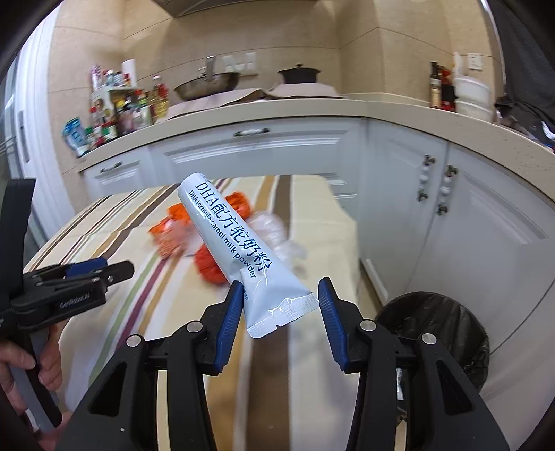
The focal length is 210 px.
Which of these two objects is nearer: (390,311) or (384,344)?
(384,344)

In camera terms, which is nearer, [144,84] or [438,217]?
[438,217]

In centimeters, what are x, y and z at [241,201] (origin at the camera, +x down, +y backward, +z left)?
(-4.7, -30.5, 5.7)

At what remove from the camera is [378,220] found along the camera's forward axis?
729 mm

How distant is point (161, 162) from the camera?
2.206 feet

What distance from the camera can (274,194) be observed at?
390mm

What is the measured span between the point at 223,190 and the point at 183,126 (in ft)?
1.234

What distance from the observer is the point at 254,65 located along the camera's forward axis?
2.884ft

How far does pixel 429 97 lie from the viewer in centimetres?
63.0

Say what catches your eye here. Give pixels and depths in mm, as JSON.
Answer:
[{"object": "white milk powder sachet", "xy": [236, 243], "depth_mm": 124}, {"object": "black liner", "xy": [443, 329], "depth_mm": 322}]

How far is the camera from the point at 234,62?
2.779 ft

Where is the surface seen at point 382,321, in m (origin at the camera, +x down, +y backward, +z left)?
(0.174, -0.361, -0.203)

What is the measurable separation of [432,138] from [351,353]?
0.510m

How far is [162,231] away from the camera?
0.248 m

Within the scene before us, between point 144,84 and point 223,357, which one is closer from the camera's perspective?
point 223,357

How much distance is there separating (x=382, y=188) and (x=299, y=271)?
0.583m

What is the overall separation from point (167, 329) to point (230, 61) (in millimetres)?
1222

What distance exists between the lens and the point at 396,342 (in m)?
0.065
